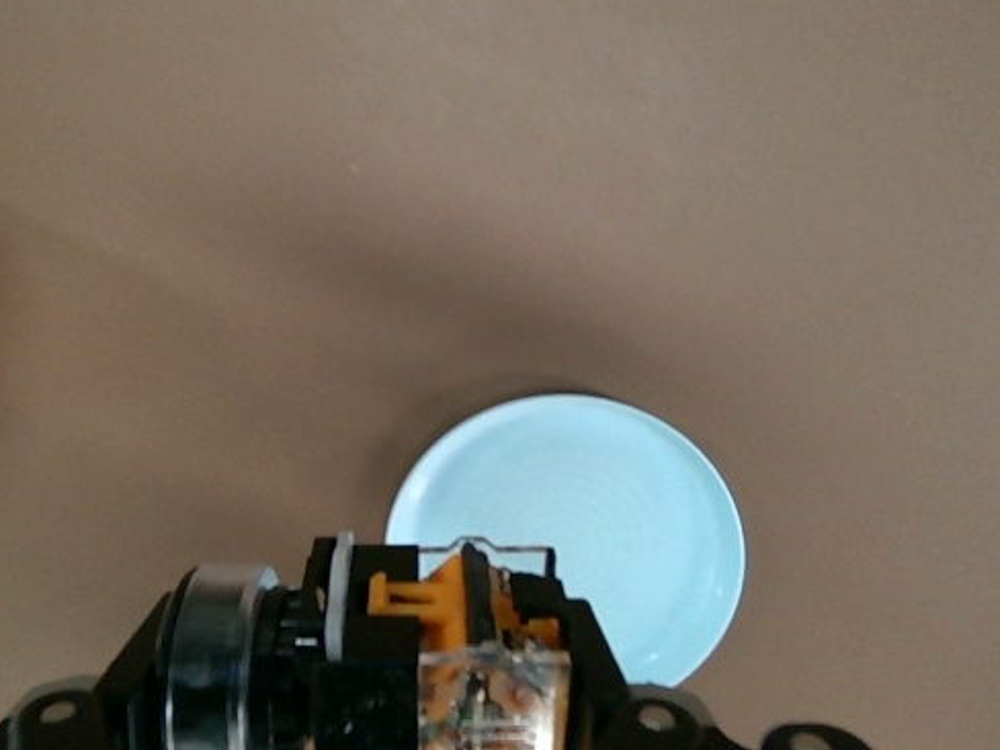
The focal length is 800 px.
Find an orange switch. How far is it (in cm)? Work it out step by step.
Pixel: (439, 669)
Opposite edges: (421, 699), (569, 656)
Span in pixels = sqrt((569 - 421)^2 + (699 - 656)^2) = 154 px
Real span: about 2.4 cm
Depth = focal length * real span / span in pixels = 800 * 2.4 / 154 = 12.5 cm
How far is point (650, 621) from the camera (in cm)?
42.8
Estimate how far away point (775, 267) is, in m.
0.387
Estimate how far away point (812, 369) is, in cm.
39.7
